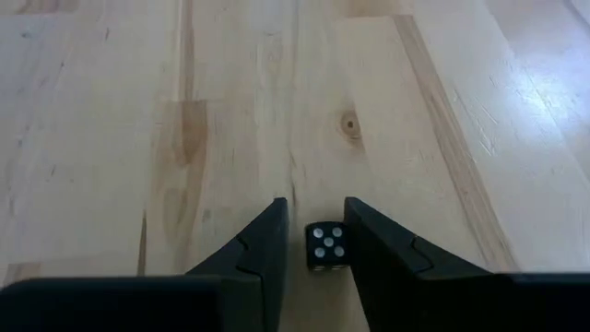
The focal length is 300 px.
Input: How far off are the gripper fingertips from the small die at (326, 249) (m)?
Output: 0.014
